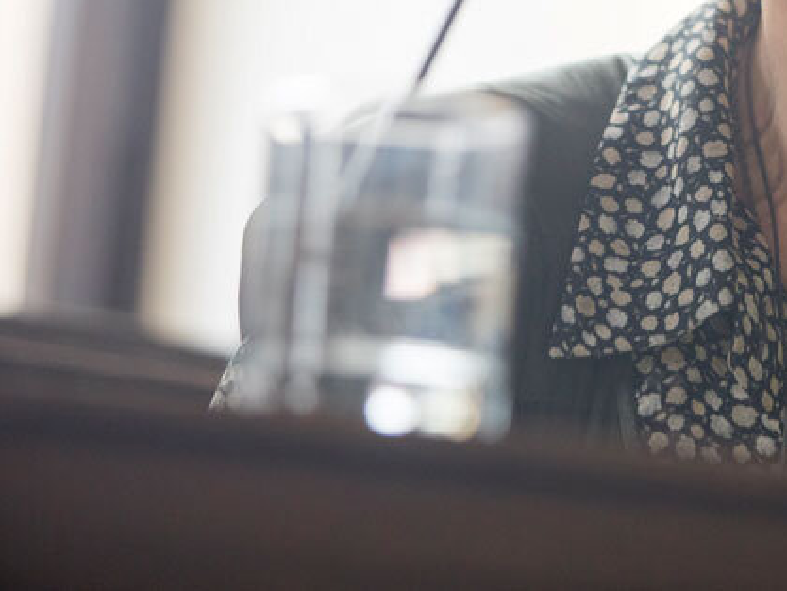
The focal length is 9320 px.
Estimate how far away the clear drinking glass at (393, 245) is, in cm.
295.4
